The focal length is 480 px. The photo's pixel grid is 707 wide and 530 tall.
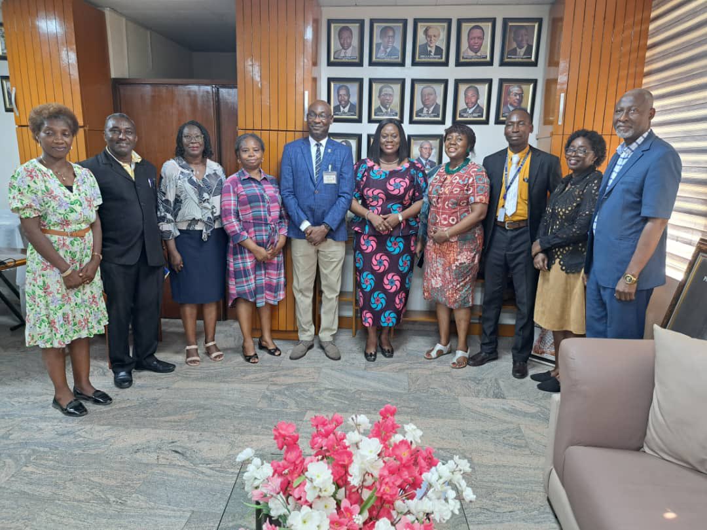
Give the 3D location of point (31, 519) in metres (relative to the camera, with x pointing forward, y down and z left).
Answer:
(1.94, 1.02, 1.29)

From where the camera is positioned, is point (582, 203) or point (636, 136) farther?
point (582, 203)

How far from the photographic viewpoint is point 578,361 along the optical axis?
73.7 inches

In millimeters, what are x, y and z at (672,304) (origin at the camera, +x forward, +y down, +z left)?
(2660, 218, -1759)

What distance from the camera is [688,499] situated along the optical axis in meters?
1.49

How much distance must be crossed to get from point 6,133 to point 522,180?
14.7ft

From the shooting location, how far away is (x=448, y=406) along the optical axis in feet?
9.63

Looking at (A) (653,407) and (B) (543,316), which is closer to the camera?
(A) (653,407)

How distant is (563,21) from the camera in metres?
3.41

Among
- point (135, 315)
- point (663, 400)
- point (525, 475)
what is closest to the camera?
point (663, 400)

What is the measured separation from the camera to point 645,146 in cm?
230

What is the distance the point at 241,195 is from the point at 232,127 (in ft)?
3.84

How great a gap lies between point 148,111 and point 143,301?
74.5 inches

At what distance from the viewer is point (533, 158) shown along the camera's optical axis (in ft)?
10.6

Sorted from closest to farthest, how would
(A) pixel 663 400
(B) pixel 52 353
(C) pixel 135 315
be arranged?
(A) pixel 663 400
(B) pixel 52 353
(C) pixel 135 315

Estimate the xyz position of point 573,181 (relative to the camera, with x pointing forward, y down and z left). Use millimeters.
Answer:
(2930, -507, -1337)

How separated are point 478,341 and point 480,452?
1675mm

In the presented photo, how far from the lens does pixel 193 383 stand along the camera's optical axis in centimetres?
319

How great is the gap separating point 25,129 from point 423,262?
330 centimetres

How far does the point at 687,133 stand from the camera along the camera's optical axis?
9.46 ft

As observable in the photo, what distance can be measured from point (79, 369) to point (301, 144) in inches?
81.0

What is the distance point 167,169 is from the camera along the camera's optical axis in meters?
3.21

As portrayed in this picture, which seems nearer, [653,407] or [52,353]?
[653,407]
